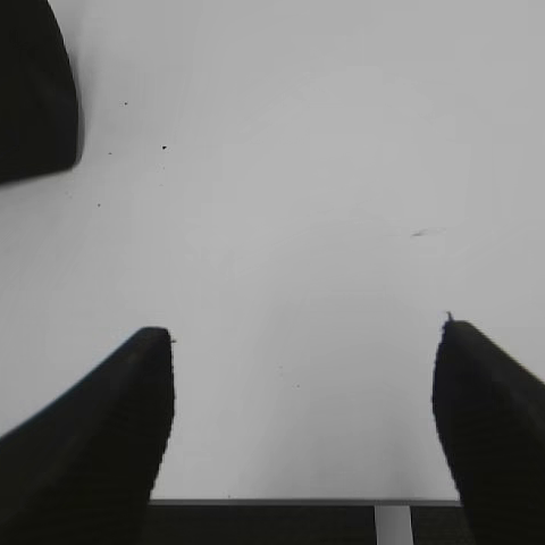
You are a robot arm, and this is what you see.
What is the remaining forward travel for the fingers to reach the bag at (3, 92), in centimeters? Approx. 29cm.
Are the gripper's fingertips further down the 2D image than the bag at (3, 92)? Yes.
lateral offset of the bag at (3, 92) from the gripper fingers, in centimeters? Approximately 20cm left.
